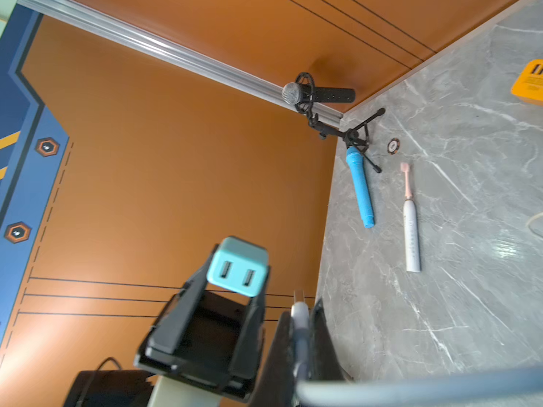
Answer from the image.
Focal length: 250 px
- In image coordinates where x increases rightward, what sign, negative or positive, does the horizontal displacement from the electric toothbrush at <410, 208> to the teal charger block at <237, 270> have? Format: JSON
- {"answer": "negative"}
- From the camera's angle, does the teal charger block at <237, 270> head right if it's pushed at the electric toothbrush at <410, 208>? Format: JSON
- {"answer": "yes"}
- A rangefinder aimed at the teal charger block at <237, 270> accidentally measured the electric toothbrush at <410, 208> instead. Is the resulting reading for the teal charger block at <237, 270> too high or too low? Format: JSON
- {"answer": "too high"}
